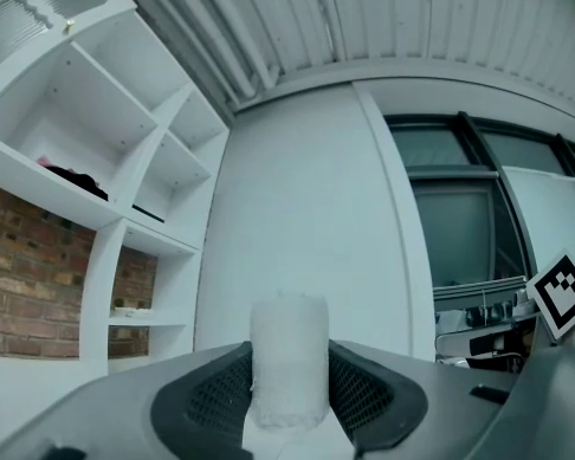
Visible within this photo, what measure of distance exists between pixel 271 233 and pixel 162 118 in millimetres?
659

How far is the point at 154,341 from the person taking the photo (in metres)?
0.482

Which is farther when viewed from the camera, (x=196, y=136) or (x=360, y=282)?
(x=196, y=136)

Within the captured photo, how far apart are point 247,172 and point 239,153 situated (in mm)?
238

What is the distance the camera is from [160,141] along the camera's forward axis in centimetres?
46.1

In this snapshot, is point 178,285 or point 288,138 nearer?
point 178,285

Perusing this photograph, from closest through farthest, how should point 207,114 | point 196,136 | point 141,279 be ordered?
point 141,279 → point 207,114 → point 196,136

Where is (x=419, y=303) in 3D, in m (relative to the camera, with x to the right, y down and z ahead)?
(0.509, 0.266, 0.561)

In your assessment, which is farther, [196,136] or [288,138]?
[288,138]

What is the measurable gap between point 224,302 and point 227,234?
1.215ft

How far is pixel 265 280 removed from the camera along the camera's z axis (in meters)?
0.794

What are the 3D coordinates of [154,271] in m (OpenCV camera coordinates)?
(-0.579, 0.167, 0.650)

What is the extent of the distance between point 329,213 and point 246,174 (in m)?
0.605

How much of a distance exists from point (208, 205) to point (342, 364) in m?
0.694

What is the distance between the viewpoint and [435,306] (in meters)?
0.708

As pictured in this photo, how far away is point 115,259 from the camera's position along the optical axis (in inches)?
12.29

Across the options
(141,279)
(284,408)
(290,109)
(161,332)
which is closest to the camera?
(284,408)

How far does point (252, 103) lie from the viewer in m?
1.260

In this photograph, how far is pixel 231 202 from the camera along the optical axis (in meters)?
1.060

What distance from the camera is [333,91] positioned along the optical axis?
1.254 metres

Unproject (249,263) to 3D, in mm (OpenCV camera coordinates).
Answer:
(-190, 162, 858)

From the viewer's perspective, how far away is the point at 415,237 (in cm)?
66.5

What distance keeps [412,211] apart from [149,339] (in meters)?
1.206
